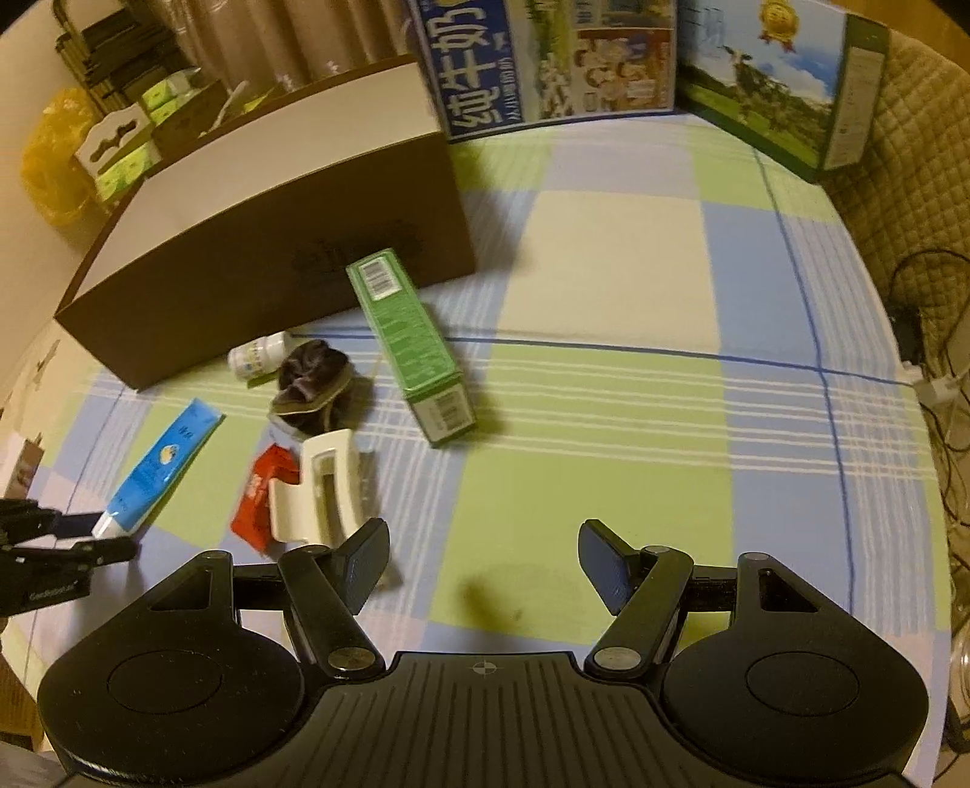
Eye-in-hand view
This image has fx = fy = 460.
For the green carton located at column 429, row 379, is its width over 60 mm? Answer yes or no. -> no
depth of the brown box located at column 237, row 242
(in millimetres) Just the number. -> 248
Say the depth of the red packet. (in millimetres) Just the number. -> 225
